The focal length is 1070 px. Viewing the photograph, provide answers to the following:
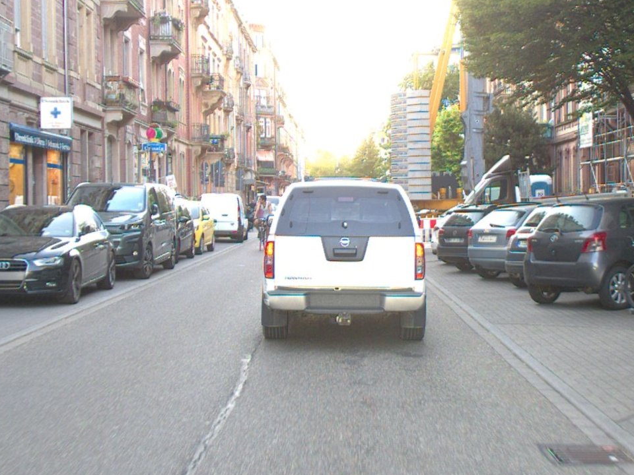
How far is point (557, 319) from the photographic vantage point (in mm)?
13569

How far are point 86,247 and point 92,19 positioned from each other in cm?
1922

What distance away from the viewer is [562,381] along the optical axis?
9304mm

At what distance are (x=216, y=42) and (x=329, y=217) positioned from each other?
60.2 meters

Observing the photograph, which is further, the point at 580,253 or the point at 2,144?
the point at 2,144

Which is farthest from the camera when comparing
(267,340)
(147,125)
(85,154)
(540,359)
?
(147,125)

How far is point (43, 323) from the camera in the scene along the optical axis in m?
13.2

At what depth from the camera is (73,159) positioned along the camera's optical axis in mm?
31606

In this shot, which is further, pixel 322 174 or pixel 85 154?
pixel 85 154

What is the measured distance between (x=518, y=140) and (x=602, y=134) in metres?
8.19

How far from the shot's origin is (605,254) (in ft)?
48.3

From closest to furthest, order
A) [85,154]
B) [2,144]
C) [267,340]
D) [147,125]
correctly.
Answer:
[267,340], [2,144], [85,154], [147,125]

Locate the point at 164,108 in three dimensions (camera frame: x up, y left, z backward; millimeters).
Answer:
(5475, 6741, -47741)

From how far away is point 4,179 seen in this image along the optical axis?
982 inches

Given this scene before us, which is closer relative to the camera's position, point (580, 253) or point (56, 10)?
point (580, 253)

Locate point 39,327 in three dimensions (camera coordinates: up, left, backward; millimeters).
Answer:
(-1029, 3316, -13015)

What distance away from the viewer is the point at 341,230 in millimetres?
11124

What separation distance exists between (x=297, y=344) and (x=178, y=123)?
121 ft

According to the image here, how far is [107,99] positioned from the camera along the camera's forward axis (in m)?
36.5

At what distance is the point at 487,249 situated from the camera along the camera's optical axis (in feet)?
68.3

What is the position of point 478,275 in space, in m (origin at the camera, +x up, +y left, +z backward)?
(-0.74, -3.32, -21.83)

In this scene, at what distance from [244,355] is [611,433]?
4.62 m

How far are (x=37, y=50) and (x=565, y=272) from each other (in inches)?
710
